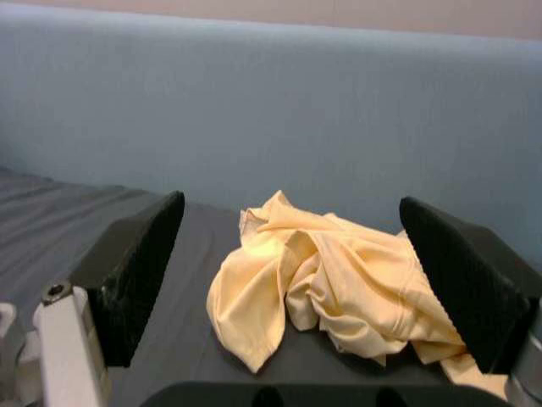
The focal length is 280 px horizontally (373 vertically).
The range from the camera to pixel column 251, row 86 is 0.686 m.
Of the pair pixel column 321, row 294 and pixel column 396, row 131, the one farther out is pixel column 396, row 131.
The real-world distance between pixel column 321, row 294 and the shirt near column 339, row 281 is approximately 0.026 m.
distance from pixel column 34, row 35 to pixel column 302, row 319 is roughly 0.897 m
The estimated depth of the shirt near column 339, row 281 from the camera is 0.338 m.
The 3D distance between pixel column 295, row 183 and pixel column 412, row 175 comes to 0.290 m.
